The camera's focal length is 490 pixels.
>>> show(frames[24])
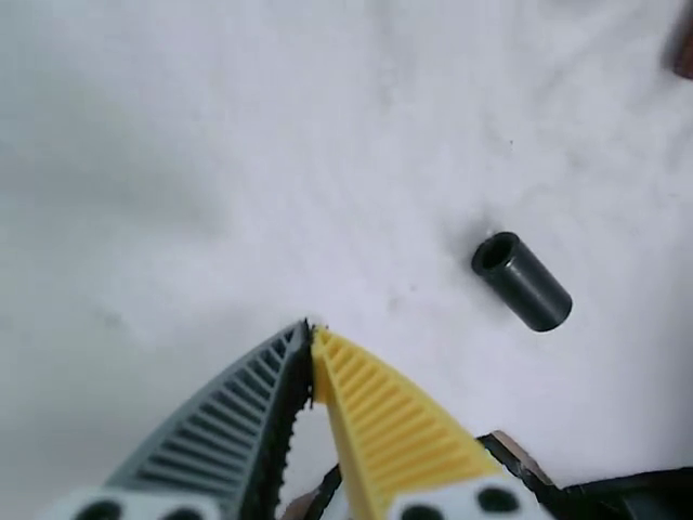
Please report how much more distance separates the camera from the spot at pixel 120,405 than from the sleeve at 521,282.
4.3 centimeters.
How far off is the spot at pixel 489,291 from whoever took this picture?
17.5 centimeters.
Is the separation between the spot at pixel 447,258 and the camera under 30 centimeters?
Yep.
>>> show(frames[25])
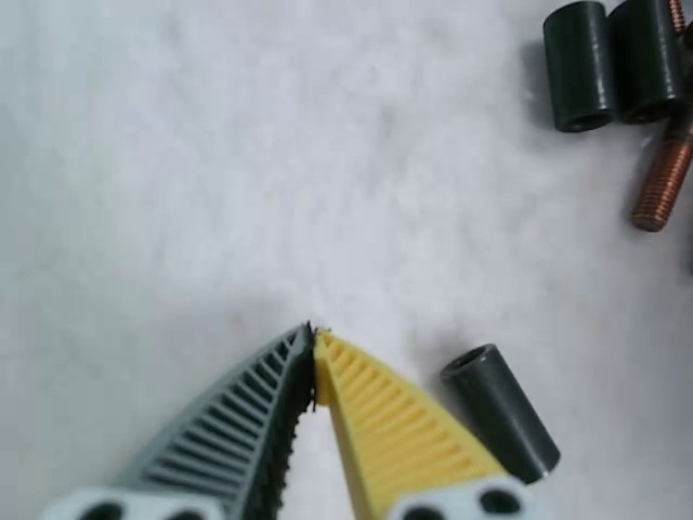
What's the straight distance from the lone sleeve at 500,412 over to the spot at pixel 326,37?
12.3 centimeters.
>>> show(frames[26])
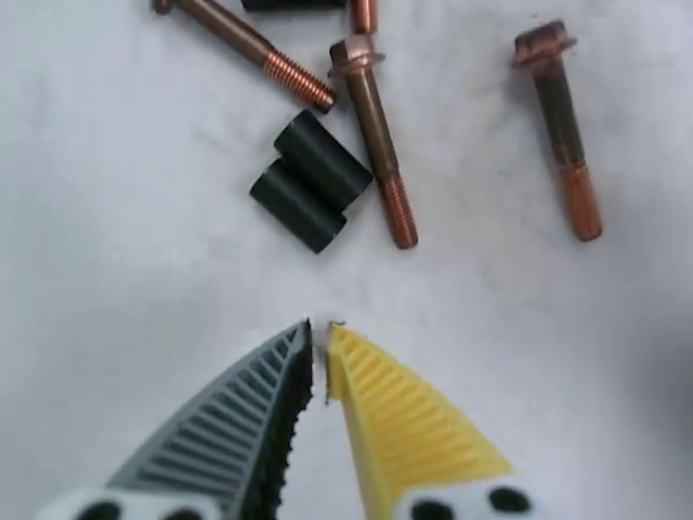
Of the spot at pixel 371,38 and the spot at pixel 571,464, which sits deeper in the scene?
The spot at pixel 571,464.
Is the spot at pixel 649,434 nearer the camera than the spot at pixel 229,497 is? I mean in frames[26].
Nope.
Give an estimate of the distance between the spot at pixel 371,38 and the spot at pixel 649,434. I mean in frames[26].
19.5 centimeters.
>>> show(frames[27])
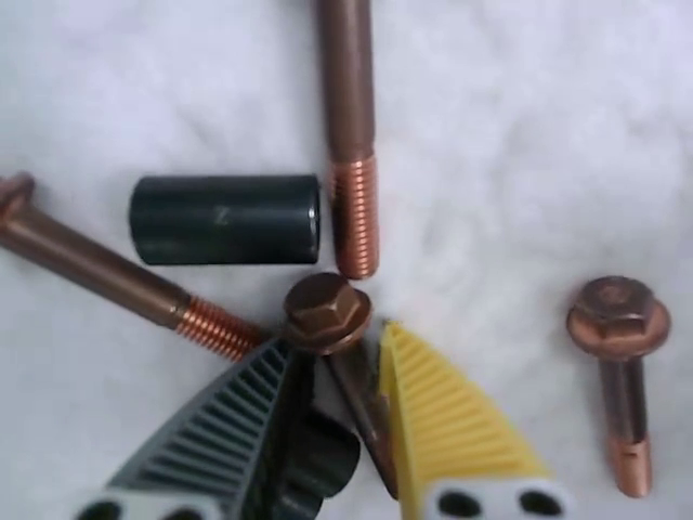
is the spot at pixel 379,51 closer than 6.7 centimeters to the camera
Nope.
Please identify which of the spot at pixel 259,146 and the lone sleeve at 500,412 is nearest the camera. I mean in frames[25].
The lone sleeve at 500,412.
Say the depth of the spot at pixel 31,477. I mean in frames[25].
13.4 centimeters.
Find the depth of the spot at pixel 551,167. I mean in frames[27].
10.1 centimeters.
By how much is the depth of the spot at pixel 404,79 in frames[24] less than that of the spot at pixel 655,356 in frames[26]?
6.1 centimeters.
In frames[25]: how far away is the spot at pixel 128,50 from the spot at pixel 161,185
4.5 centimeters.
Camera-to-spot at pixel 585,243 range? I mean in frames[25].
15.0 centimeters.
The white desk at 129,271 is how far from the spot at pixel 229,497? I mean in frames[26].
15.7 centimeters.
